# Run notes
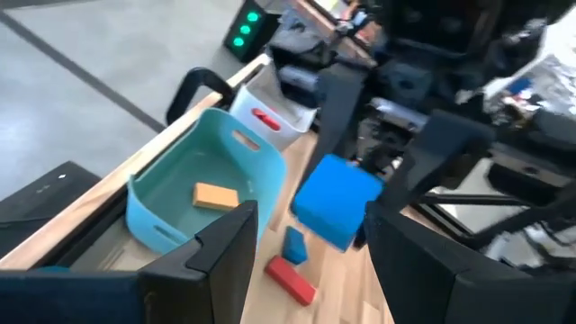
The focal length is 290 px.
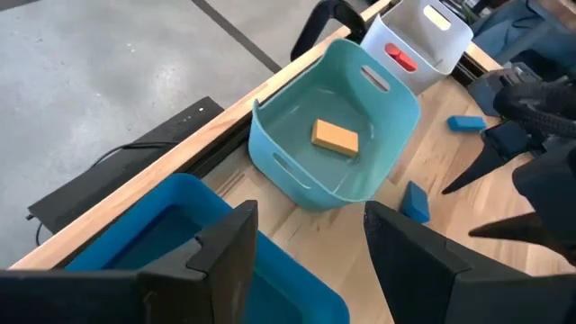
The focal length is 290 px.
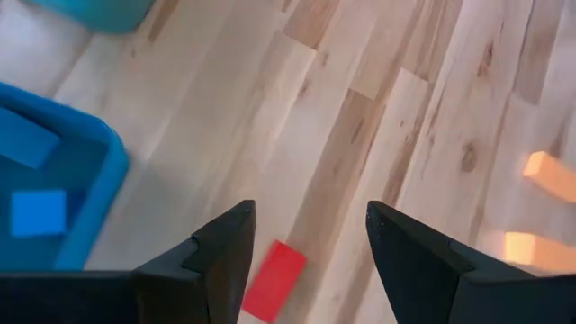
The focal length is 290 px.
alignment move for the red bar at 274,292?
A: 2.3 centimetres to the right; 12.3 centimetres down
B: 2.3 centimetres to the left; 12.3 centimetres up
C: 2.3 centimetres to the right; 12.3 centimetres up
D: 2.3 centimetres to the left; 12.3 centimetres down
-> D: 2.3 centimetres to the left; 12.3 centimetres down
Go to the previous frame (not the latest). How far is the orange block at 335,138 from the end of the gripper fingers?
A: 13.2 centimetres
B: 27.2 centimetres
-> B: 27.2 centimetres
